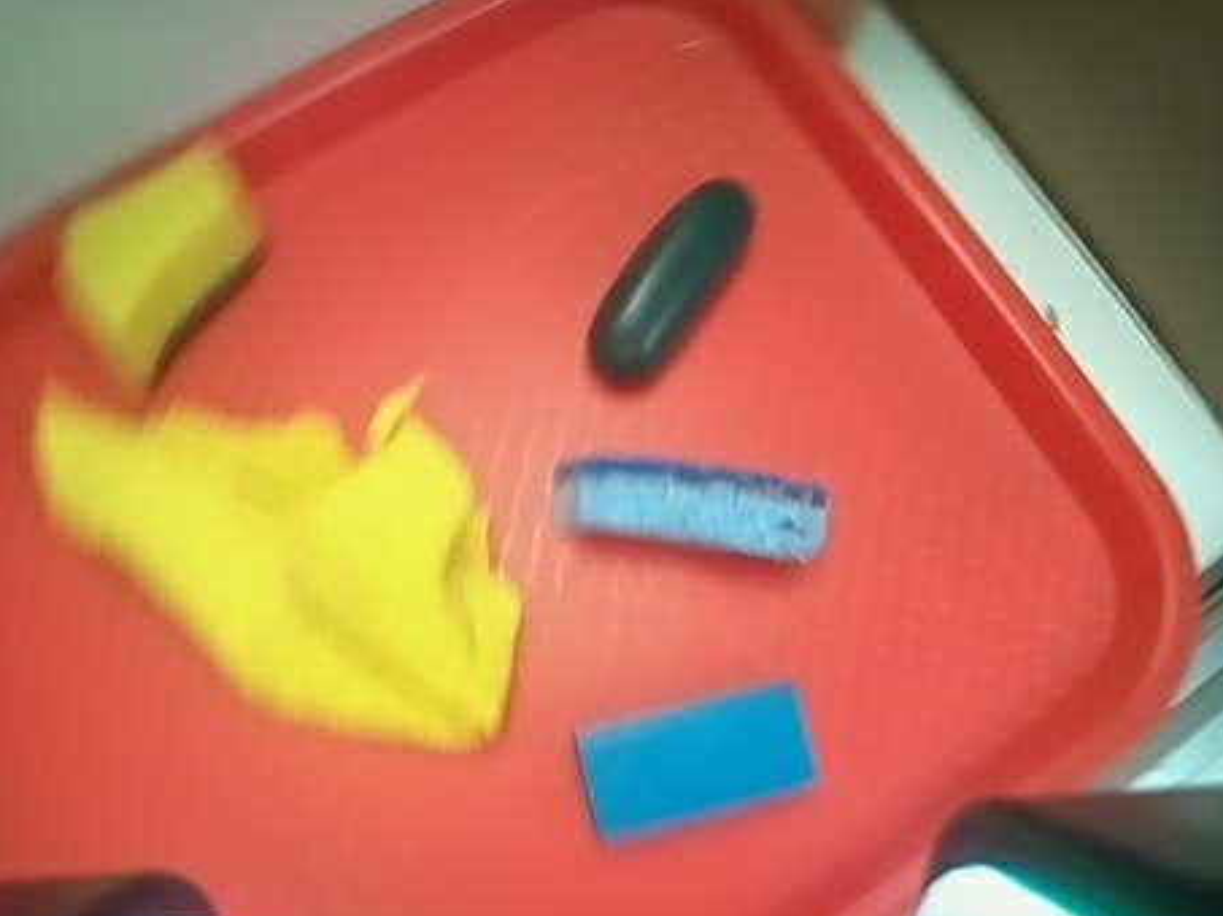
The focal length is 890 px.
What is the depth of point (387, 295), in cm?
27.2
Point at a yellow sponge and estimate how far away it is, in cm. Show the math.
Pixel: (149, 255)
Endpoints: (82, 327), (237, 173)
Size in the image = √((237 - 82)² + (327 - 173)²) = 218 px
True size ≈ 6.3 cm
Depth = focal length × true size / size in the image = 890 × 6.3 / 218 = 25.7 cm
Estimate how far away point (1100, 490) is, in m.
0.263
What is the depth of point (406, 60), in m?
0.278
